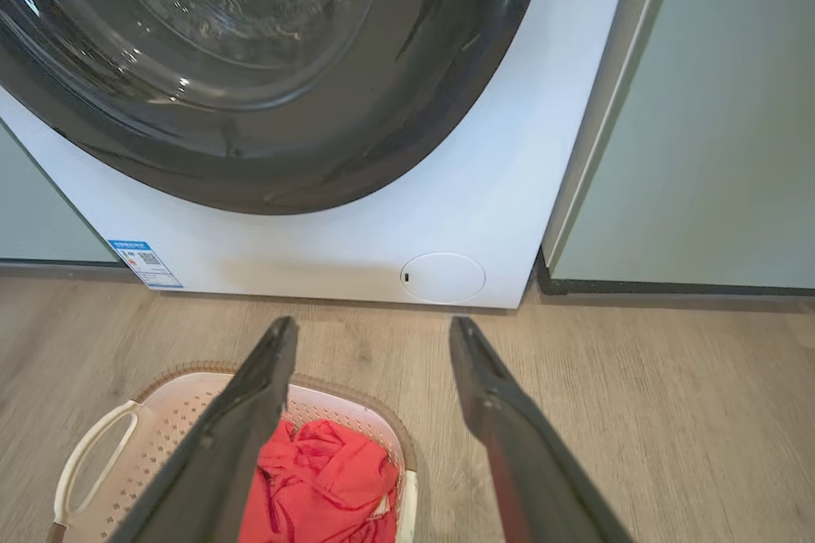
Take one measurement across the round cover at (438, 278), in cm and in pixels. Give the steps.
Actual span ≈ 10.9 cm
Endpoints: (402, 278), (484, 278)
Apparent span = 484 - 402 = 82 px
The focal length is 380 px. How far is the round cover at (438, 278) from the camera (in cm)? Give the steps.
Distance = focal length * actual span / apparent span = 380 * 10.9 / 82 = 50.5 cm
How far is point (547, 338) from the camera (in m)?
0.547
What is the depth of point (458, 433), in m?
0.474
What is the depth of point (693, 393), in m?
0.476
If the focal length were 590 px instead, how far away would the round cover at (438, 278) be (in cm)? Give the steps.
Distance = focal length * actual span / apparent span = 590 * 10.9 / 82 = 78.4 cm
